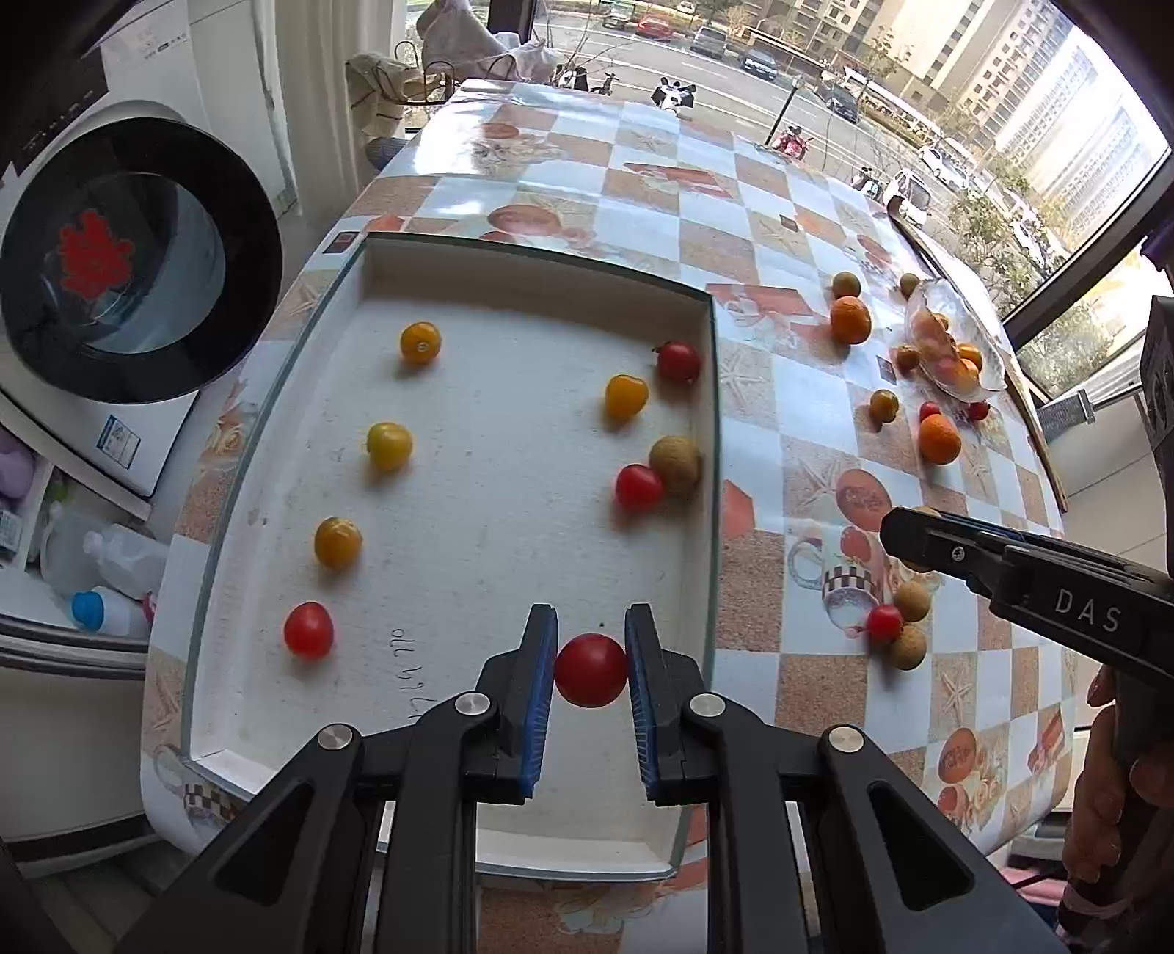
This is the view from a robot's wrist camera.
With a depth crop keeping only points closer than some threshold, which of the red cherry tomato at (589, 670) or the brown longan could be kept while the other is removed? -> The red cherry tomato
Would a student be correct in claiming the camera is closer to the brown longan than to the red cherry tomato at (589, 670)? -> No
